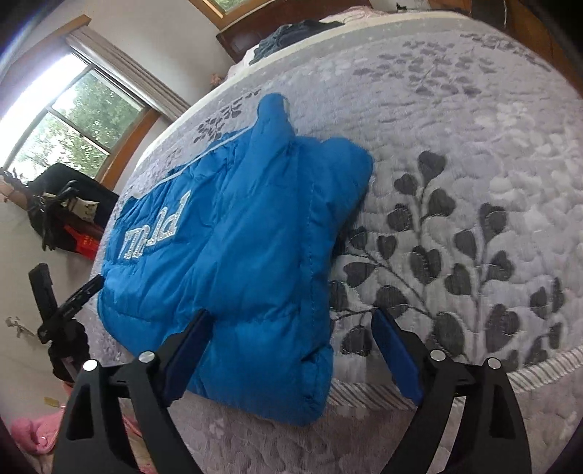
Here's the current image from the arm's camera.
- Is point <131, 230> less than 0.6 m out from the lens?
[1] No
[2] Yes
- 2
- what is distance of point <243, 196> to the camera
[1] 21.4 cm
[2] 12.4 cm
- 2
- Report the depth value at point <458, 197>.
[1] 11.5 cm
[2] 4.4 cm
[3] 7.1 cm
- 1
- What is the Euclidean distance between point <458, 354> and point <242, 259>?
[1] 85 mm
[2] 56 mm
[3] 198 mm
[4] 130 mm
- 4
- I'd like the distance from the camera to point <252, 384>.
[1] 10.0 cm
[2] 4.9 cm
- 1
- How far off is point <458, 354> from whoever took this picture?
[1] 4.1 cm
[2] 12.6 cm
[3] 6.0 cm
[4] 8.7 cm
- 4
